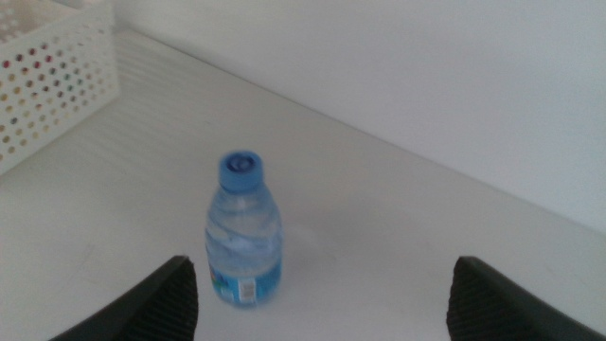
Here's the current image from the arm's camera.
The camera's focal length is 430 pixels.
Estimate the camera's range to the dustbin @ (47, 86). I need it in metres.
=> about 0.494 meters
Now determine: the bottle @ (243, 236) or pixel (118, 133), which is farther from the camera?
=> pixel (118, 133)
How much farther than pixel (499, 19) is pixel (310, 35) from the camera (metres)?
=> about 0.136 meters
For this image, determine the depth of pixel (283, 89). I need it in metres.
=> about 0.645 meters
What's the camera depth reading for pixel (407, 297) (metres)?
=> about 0.424 meters
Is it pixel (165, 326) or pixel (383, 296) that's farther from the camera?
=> pixel (383, 296)
